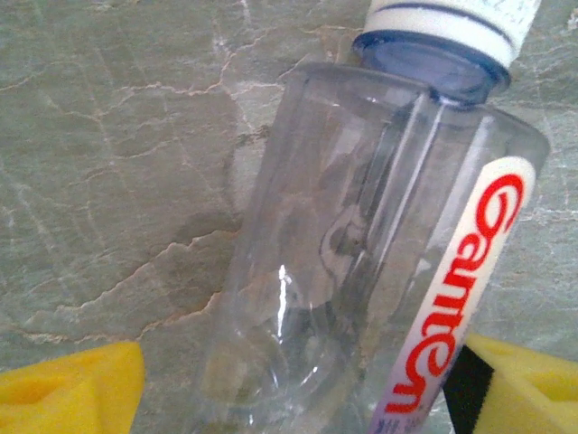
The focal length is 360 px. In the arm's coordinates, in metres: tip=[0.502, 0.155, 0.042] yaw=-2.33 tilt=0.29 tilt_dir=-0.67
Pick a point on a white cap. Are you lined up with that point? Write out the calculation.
White cap: pixel (490, 26)
Going straight down, the gripper lands at: (289, 349)
Error right in the image: about 0.038 m
Error up in the image: about 0.072 m
Image right, in the arm's axes = (cos(yaw), sin(yaw)) = (cos(-2.33), sin(-2.33)) = (-0.688, -0.725)
Image up, in the arm's axes = (-sin(yaw), cos(yaw)) = (0.725, -0.688)
Move = error right * image right + error up * image up = 0.038 * (-0.688, -0.725) + 0.072 * (0.725, -0.688) = (0.026, -0.077) m
Goal = tip + move = (0.502, 0.155) + (0.026, -0.077) = (0.528, 0.078) m
Distance to move = sqrt(0.026^2 + (-0.077)^2) = 0.081 m
Lined up (within 0.02 m)? 0.081 >= 0.02, so no
